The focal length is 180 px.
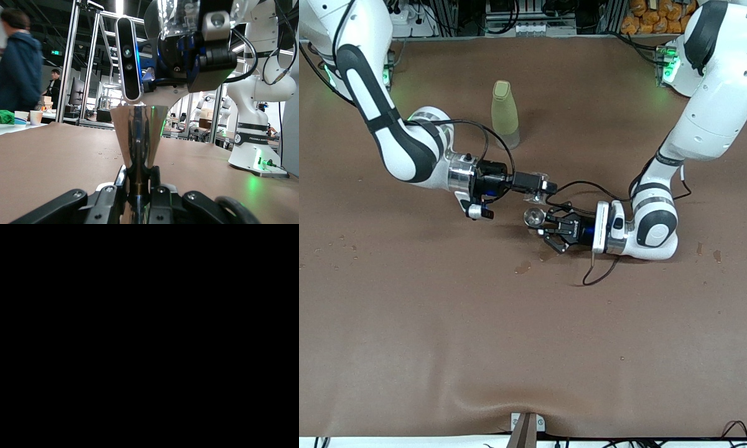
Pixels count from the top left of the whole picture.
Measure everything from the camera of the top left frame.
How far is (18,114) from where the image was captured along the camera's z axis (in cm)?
102.0

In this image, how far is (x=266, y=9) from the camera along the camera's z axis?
60.1 cm

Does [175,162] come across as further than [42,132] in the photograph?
No

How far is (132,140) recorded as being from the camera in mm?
129

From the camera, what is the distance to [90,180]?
1.368 feet

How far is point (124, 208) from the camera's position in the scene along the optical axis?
136 mm

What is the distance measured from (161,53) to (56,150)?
1.866 ft

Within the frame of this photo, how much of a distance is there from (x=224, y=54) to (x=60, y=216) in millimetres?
177

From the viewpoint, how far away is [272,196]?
1.574 feet

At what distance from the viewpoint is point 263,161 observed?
2.280 feet

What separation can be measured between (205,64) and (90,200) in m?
0.146

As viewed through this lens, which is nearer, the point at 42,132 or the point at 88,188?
the point at 88,188

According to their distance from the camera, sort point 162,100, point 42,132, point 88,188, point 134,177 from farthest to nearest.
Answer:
point 42,132 → point 88,188 → point 162,100 → point 134,177

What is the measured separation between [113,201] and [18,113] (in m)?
1.181

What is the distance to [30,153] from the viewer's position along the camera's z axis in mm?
543

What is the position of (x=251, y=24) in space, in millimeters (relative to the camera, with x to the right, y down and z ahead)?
(363, -325, 650)

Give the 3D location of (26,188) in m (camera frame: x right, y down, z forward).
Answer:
(-0.233, 0.140, 0.336)
